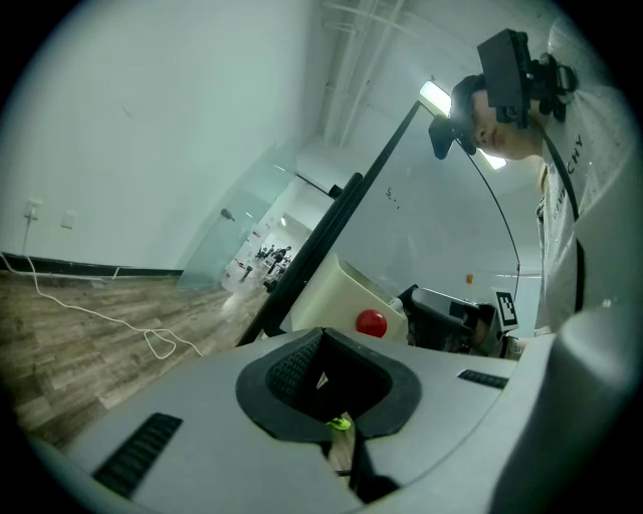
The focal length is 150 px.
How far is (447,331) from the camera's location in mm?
158

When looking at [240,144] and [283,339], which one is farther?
[240,144]

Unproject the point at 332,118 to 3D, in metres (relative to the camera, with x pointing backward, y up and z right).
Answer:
(-2.150, 2.425, 0.192)

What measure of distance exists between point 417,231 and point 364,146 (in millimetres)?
3031

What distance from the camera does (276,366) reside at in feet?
0.205

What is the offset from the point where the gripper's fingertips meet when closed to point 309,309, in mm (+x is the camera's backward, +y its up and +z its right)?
(-40, -2, -20)

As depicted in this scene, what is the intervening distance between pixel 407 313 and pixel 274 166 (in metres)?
2.518

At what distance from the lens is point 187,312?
3.929 ft

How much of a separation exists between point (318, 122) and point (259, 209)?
6.775 feet

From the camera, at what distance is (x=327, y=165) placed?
2.653 meters

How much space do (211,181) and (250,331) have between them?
1.720 metres

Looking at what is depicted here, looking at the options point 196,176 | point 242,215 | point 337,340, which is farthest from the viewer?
point 242,215

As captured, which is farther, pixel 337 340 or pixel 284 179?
pixel 284 179

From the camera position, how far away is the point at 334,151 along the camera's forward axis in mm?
2681

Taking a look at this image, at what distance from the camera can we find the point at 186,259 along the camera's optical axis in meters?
1.429

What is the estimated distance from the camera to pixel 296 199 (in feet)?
9.364

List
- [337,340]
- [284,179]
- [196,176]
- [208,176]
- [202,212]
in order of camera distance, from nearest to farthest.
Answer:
[337,340] → [196,176] → [208,176] → [202,212] → [284,179]

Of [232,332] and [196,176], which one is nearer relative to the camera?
[196,176]

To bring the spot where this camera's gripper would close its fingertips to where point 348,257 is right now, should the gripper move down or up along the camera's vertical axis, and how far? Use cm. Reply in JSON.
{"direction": "up", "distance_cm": 5.0}

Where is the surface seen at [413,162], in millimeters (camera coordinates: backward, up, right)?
(-328, 247, 243)

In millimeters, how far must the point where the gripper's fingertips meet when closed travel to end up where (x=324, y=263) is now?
118

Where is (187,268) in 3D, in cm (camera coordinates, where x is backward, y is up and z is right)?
(-146.2, -15.5, -159.0)

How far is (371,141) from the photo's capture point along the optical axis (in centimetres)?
232.3

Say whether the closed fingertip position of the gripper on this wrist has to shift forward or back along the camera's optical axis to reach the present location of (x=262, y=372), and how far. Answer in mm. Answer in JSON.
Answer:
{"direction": "back", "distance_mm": 55}

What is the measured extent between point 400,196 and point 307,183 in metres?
2.737

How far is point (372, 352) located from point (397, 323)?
0.368 ft

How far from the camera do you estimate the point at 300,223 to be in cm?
307.2
